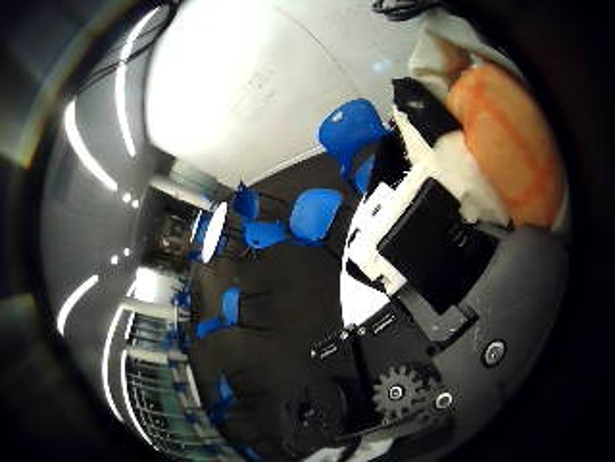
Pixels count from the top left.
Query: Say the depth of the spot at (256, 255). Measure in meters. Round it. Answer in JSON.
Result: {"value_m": 2.37}
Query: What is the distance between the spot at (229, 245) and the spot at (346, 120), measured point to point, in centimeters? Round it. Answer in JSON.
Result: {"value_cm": 344}
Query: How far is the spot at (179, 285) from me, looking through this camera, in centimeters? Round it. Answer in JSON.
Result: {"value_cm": 423}
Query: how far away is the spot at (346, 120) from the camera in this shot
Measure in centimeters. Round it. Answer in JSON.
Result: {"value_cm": 76}
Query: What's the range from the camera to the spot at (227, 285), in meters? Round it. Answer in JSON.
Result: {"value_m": 2.68}
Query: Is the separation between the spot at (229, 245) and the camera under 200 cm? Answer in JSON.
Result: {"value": false}
